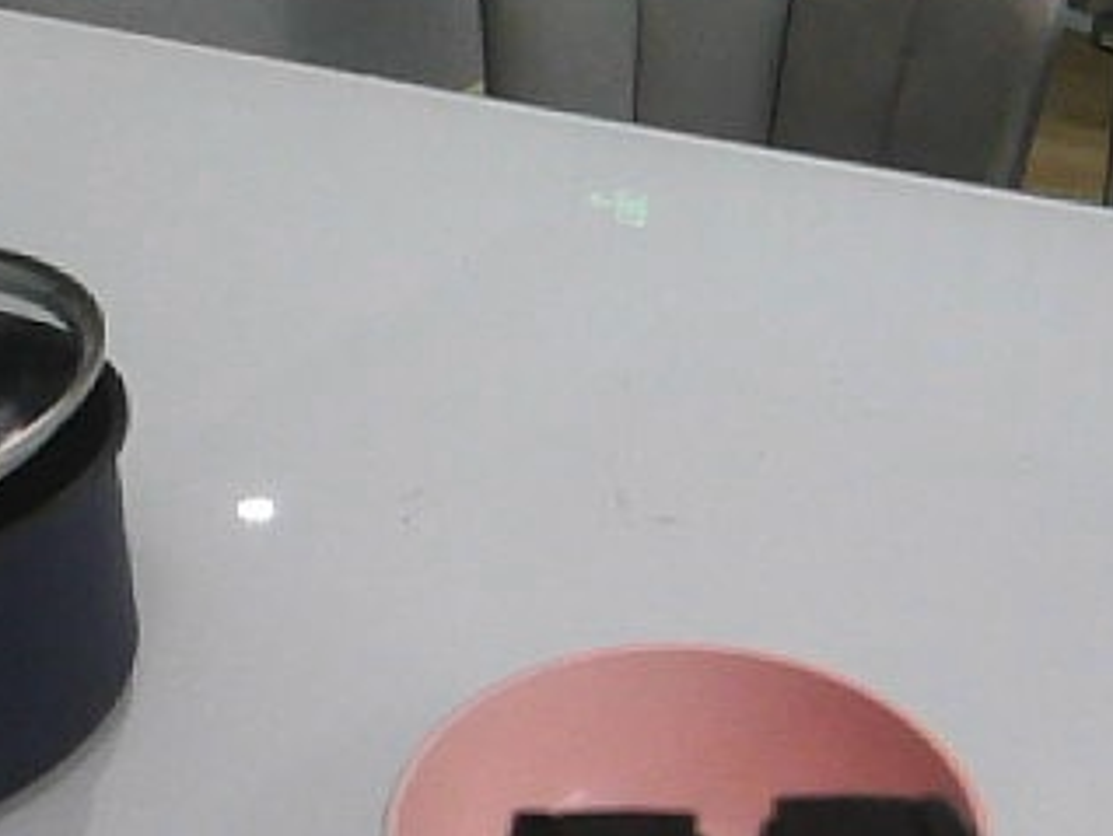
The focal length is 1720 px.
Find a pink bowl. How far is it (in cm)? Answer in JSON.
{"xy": [708, 732], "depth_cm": 43.7}
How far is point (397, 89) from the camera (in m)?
1.015
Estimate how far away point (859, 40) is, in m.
1.350
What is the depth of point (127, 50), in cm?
105.5
